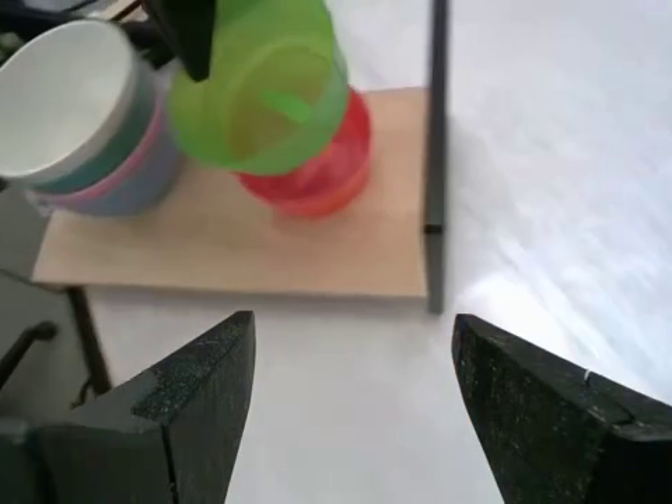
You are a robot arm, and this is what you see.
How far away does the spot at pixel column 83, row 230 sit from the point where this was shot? That's 18.0 inches.
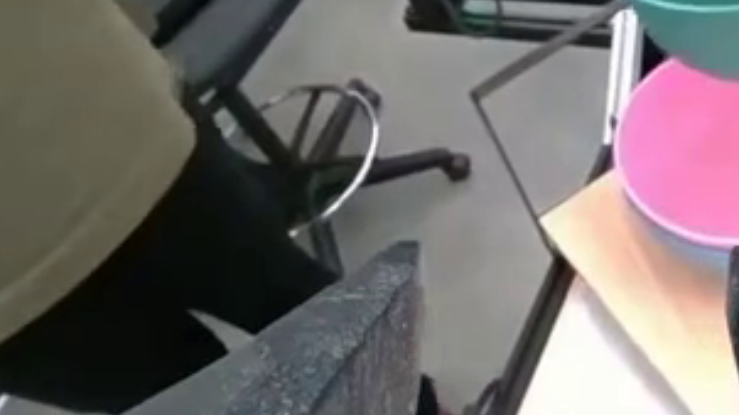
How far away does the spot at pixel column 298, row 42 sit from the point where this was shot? That's 100.4 inches.
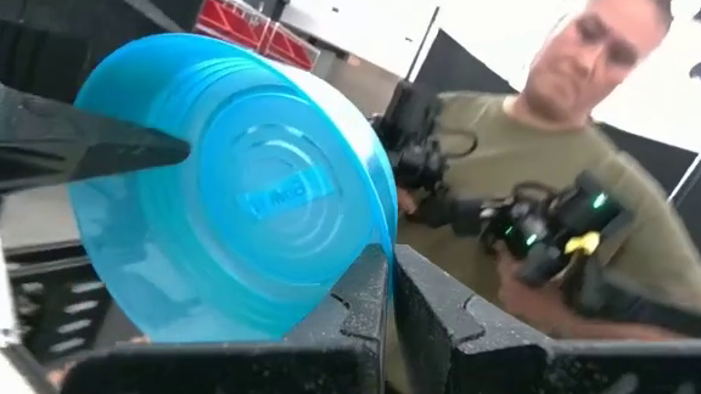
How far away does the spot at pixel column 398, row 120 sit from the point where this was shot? That's 24.4 inches.
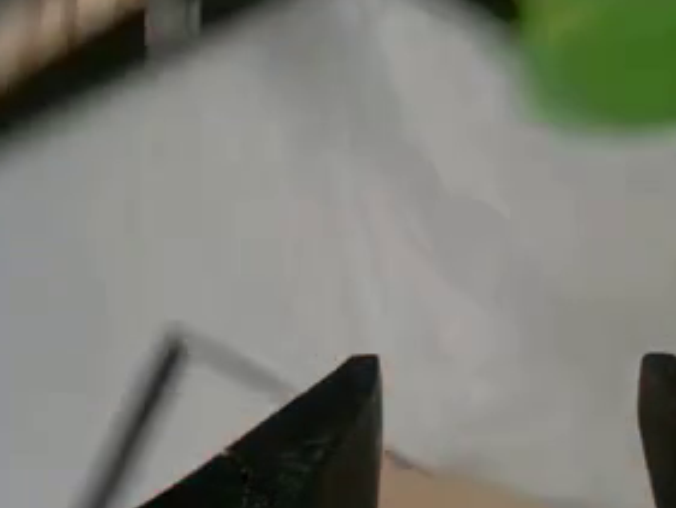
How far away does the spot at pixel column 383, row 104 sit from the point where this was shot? That's 20.1 inches.
